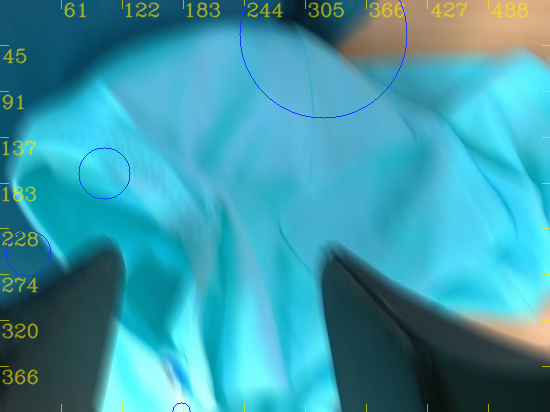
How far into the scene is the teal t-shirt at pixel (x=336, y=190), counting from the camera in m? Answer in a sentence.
The teal t-shirt at pixel (x=336, y=190) is at a depth of 0.255 m.
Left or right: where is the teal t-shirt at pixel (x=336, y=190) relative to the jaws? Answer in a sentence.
With respect to the fingers, the teal t-shirt at pixel (x=336, y=190) is located on the right.
